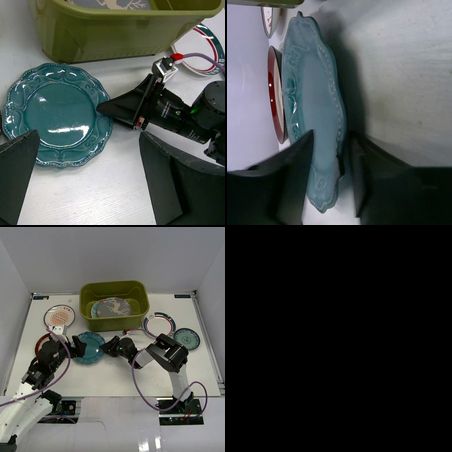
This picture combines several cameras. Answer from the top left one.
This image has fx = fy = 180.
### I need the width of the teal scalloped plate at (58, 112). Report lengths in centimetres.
19.8 cm

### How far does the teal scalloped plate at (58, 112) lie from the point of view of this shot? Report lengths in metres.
0.355 m

